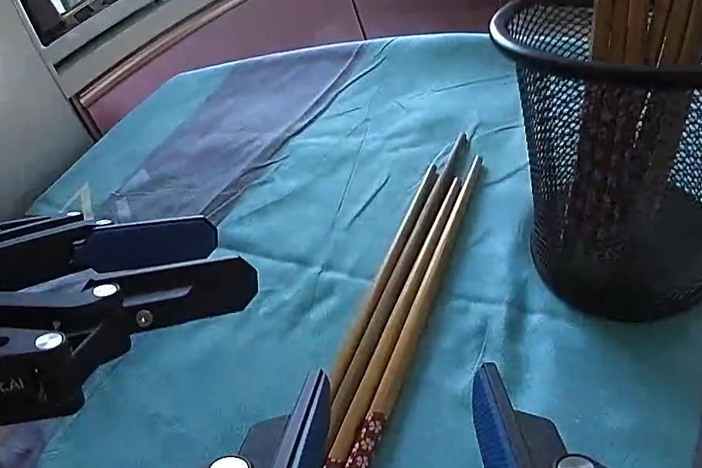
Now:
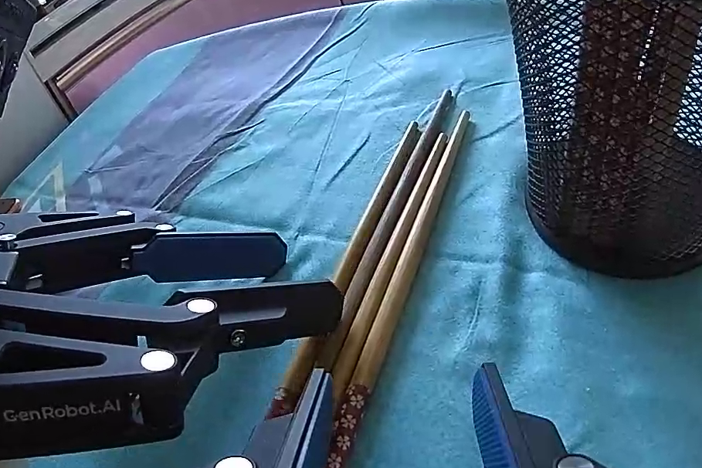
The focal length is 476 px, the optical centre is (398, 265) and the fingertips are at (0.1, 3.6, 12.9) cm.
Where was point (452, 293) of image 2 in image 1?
[462, 331]
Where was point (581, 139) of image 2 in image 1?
[581, 193]
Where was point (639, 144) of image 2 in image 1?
[633, 200]
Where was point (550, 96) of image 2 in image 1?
[554, 162]
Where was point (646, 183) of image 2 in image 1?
[638, 235]
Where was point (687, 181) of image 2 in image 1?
[677, 233]
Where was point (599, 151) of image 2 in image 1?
[597, 205]
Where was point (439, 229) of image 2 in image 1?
[451, 271]
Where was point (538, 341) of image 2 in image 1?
[536, 377]
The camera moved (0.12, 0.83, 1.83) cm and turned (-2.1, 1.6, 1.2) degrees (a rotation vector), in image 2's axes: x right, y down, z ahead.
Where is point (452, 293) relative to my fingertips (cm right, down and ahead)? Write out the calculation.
In image 1: (462, 331)
Lens distortion: small
Without the rotation = (462, 331) rotated by (2.1, -1.6, -1.2) degrees = (449, 312)
Shift in y = 312 - 293 = 19 px
Pixels from centre = 312 - 265 = 47 px
Depth = (focal length * move down - pixels from centre * move ahead) / shift = (476 * 0.83 - 47 * 1.83) / 19 = (395.08 - 86.01) / 19 = 309.07 / 19 = 16.3 cm
Right of the camera = (x - centre x) * depth / focal length = (452 - 398) * 16.3 / 476 = 1.8 cm
Down from the camera = (y - centre y) * depth / focal length = (293 - 265) * 16.3 / 476 = 1.0 cm
From the fingertips = (right, down, depth) - fingertips = (1.8, 1.0, 16.3) - (0.1, 3.6, 12.9) = (1.7, -2.6, 3.4) cm
Would the fingertips close on that exact spot? no
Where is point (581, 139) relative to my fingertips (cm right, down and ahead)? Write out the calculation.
In image 1: (581, 193)
Lens distortion: too large to triangulate
Depth by eye: about 12.0 cm
Right of the camera: about 5.0 cm
Down from the camera: about -3.4 cm
From the fingertips = (right, down, depth) - fingertips = (5.0, -3.4, 12.0) - (0.1, 3.6, 12.9) = (4.9, -7.0, -0.9) cm
Would the fingertips close on that exact spot? no
